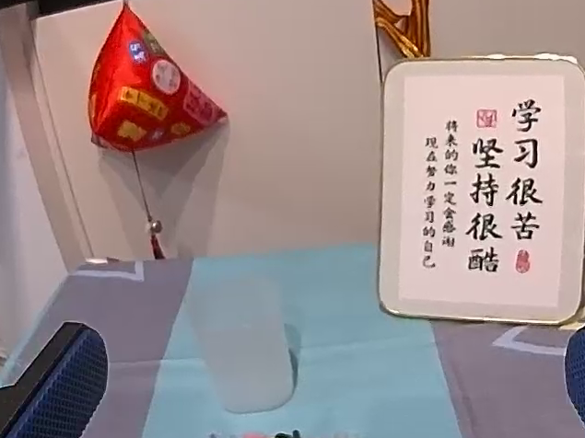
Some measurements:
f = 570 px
Question: To place the frosted cup at the red ornament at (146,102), which direction across the image would it travel, left or right?
Answer: left

Question: Is the frosted cup too wide relative to a 10 centimetres gripper opening? Write 1 for yes and 0 for no.
Answer: 0

Question: Where is the red ornament vertically in the frame compared to the frosted cup, up or down?
Answer: up

Question: Would you say the frosted cup is farther from the viewer than the red ornament, or closer to the viewer?
Answer: closer

